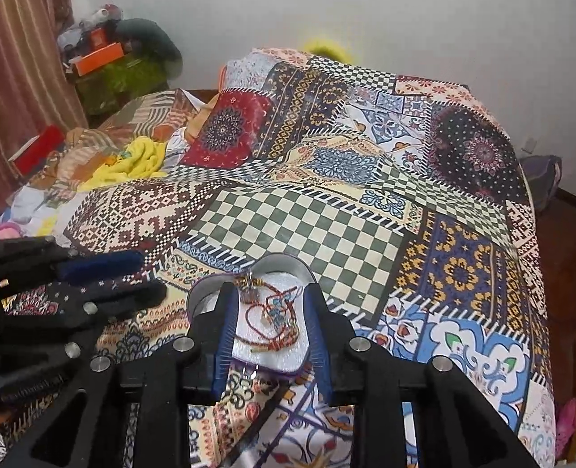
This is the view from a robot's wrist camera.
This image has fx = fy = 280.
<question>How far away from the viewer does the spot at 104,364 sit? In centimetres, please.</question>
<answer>Close to 6.3cm.</answer>
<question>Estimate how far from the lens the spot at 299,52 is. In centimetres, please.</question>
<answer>I'd estimate 68.0cm.</answer>
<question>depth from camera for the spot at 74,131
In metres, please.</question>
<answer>It's 0.800m away.</answer>
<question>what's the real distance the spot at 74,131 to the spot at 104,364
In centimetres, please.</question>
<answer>About 116.8cm, straight-line.</answer>
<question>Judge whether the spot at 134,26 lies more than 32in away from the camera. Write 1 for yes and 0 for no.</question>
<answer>1</answer>
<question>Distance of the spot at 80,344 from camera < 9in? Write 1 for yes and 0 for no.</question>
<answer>1</answer>
